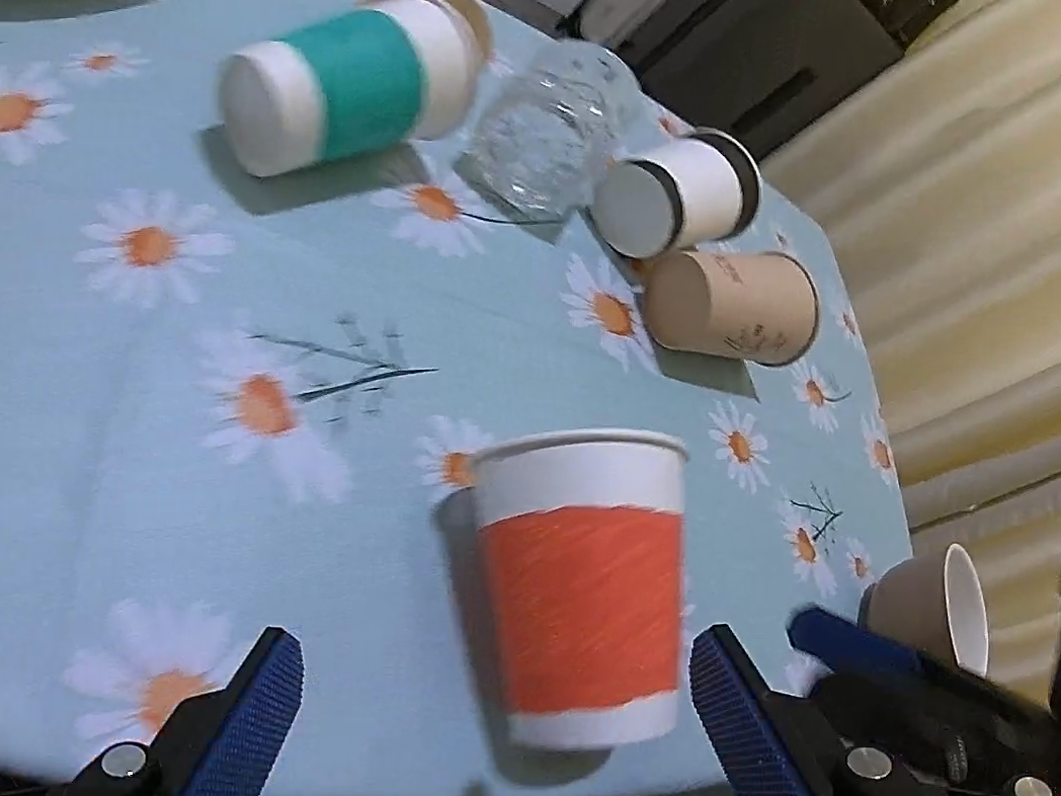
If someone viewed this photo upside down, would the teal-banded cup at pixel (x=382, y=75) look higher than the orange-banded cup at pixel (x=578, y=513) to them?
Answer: no
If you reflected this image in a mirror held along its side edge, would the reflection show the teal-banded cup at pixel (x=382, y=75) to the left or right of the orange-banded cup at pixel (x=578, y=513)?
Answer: right
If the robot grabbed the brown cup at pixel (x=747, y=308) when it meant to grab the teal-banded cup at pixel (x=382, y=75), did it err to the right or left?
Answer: right
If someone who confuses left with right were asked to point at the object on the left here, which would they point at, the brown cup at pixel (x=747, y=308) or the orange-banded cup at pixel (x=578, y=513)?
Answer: the brown cup
